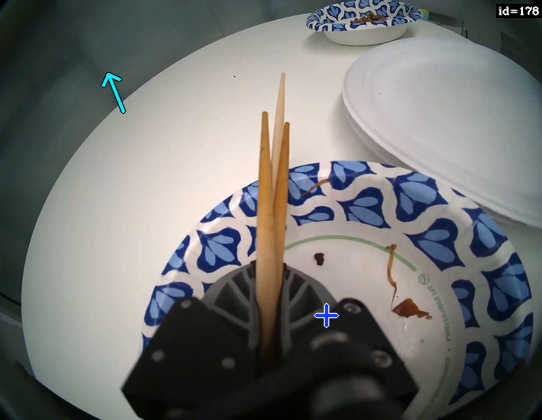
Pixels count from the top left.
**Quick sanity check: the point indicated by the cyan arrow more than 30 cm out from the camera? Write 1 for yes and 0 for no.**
1

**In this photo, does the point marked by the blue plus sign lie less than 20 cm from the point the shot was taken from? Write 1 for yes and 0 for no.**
1

